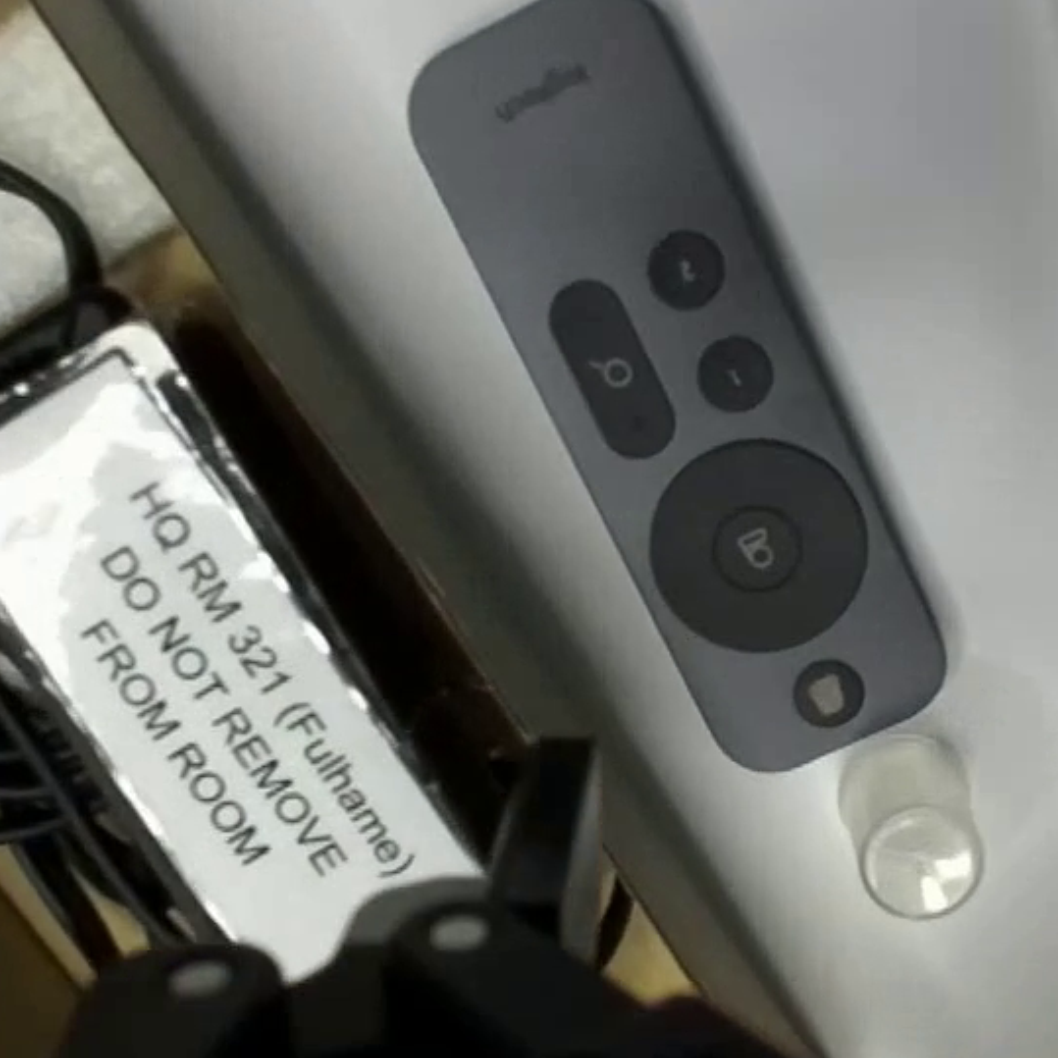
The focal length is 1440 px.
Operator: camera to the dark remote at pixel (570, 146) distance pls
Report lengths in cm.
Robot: approximately 24 cm
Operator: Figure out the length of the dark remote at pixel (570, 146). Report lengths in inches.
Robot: approximately 5 in
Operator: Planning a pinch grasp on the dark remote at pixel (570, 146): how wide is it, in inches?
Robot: approximately 2 in
